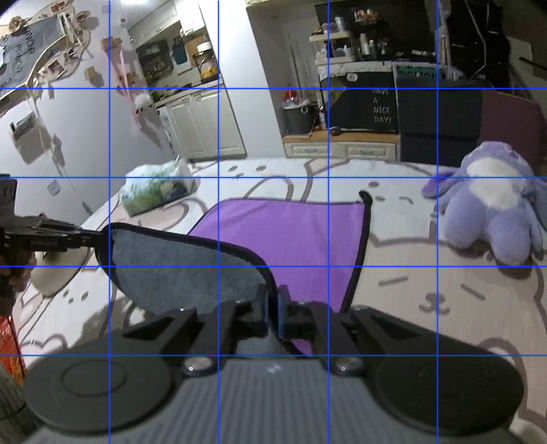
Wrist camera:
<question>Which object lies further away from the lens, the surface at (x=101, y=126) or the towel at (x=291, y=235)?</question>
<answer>surface at (x=101, y=126)</answer>
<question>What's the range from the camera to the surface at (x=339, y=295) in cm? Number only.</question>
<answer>26.4</answer>
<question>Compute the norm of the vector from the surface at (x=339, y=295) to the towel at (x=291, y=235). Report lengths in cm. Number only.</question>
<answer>12.3</answer>
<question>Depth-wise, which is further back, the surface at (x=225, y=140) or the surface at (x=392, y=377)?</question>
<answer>surface at (x=225, y=140)</answer>
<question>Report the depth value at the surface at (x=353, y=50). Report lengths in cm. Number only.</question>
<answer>148.0</answer>
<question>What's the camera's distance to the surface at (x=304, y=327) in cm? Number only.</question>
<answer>8.7</answer>
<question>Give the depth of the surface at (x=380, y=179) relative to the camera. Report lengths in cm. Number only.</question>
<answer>41.9</answer>
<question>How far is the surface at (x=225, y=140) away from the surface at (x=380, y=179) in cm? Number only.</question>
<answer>231.7</answer>
